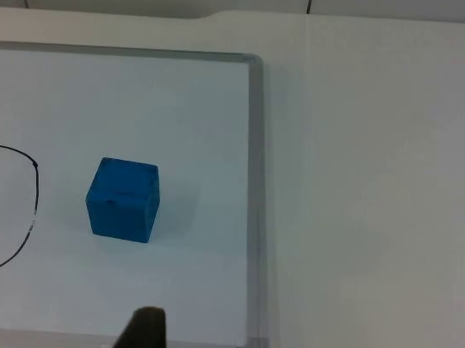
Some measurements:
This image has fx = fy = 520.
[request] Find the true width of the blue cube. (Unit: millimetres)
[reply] 61 mm
